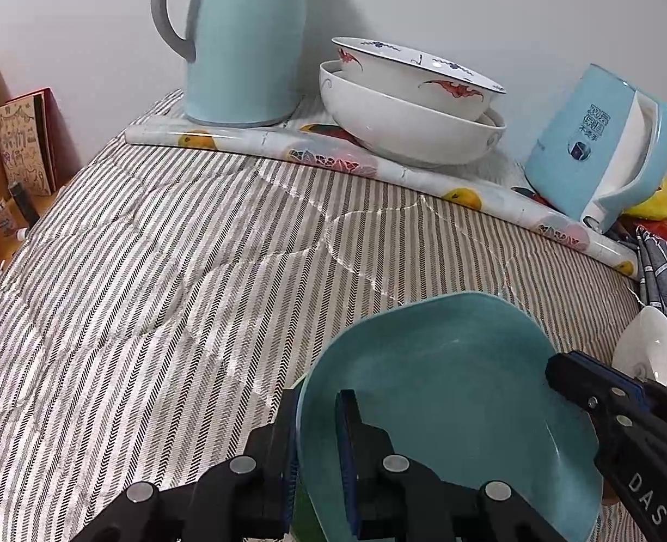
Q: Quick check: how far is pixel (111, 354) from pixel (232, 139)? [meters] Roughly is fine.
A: My estimate is 0.21 m.
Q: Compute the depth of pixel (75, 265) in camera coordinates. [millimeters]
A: Approximately 186 mm.
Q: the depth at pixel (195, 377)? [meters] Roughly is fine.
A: About 0.16 m from the camera.
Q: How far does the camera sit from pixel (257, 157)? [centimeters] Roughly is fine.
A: 29 cm, roughly.
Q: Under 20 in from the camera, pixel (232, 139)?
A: Yes.
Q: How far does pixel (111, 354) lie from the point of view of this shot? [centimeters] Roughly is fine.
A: 15 cm, roughly.
